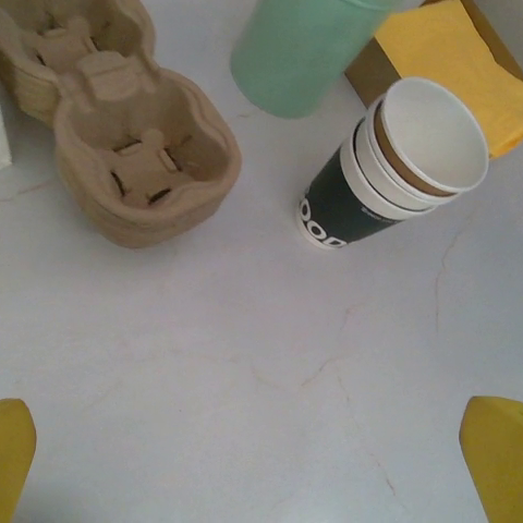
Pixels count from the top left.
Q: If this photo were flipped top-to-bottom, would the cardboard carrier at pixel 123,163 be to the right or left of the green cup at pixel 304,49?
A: left
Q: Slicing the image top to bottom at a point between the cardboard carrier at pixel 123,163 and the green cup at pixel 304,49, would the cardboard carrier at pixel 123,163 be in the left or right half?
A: left
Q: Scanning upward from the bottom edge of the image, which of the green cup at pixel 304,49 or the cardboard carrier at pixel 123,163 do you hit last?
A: the green cup
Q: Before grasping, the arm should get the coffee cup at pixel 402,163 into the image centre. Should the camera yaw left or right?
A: right
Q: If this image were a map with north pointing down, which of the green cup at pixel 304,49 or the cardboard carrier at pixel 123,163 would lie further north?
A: the cardboard carrier
